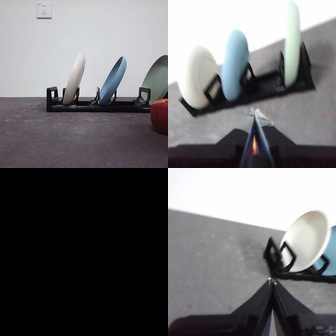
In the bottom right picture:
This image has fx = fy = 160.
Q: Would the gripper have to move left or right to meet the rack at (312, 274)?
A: right
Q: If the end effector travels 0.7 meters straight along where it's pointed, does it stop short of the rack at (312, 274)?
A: no
